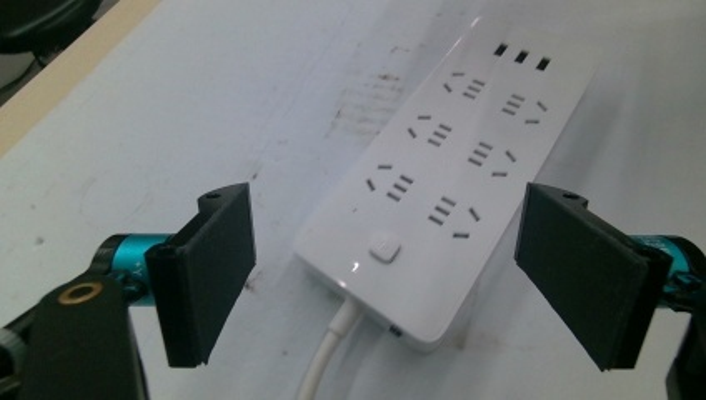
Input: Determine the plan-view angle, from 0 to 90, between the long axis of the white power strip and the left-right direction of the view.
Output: 54 deg
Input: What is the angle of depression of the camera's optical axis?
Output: 60 deg
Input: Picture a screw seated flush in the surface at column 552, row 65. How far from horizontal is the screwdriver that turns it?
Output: 89 deg
